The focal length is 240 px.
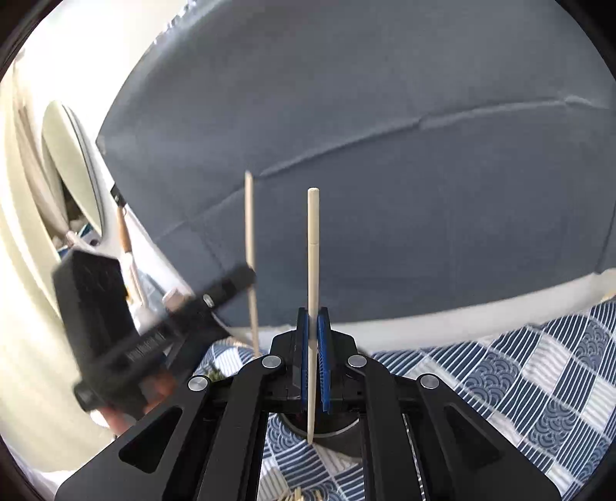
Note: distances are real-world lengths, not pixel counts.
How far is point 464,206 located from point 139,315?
27.00 inches

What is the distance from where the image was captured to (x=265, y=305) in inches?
19.12

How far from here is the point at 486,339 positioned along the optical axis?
0.910 feet

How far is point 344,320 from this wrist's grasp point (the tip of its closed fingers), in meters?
0.329

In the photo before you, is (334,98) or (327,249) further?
(327,249)

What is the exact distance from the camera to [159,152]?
1.042ft

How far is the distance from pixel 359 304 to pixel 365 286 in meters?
0.049

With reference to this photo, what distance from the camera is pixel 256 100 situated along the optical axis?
23.0cm

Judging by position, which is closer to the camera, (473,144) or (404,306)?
(473,144)

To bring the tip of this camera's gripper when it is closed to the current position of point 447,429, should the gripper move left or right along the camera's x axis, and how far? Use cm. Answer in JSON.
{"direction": "right", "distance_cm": 3.8}

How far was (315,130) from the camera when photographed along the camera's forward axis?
23.8cm

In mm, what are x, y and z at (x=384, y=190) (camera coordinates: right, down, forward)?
(89, -76, 258)

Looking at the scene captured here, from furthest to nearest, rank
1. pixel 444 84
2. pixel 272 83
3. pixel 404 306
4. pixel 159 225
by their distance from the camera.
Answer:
1. pixel 159 225
2. pixel 404 306
3. pixel 272 83
4. pixel 444 84

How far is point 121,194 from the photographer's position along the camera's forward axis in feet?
1.393

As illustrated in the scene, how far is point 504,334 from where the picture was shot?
26.2cm

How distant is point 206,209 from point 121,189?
28.2 cm

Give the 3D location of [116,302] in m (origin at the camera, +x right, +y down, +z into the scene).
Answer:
(-0.162, 0.039, 0.150)

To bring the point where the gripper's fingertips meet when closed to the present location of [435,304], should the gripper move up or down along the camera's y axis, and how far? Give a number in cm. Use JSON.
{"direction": "down", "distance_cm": 4.3}

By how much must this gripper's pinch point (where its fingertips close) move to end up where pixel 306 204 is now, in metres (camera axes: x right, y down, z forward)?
(-0.002, -0.103, 0.172)

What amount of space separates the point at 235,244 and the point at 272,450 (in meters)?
0.357

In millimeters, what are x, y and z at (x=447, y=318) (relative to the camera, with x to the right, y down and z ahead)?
(242, 108, 347)

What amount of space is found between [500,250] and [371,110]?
0.815 feet

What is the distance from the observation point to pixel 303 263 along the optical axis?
0.372m

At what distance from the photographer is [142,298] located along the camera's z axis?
0.446 m

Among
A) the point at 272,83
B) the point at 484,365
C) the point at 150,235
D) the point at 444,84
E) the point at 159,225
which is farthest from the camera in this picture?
the point at 150,235

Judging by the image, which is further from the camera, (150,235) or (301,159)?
(150,235)

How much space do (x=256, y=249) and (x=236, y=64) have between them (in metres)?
0.282
